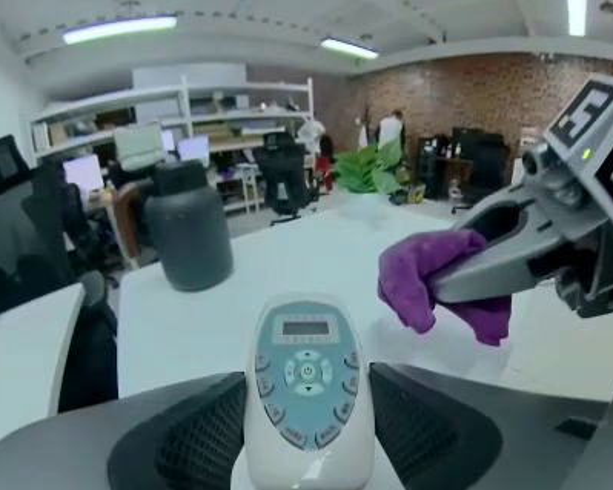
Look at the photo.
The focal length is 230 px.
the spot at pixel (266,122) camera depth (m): 3.4
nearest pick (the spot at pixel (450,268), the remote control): remote control
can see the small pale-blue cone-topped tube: no
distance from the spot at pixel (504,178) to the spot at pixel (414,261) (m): 4.1
